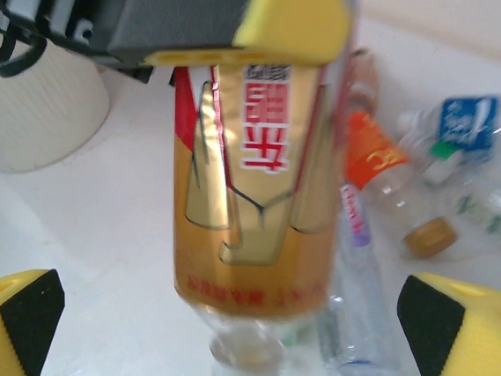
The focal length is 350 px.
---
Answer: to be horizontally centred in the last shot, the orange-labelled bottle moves left.
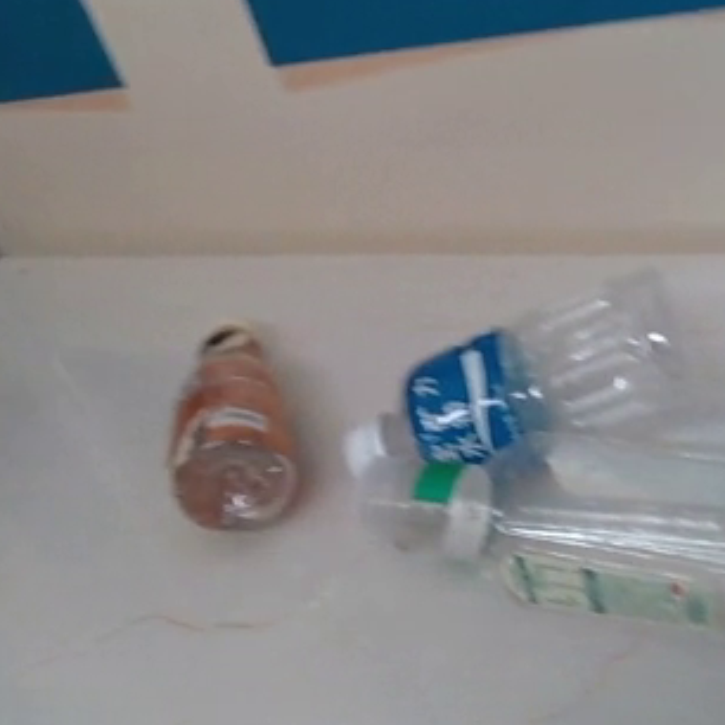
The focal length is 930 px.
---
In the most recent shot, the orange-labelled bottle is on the left.
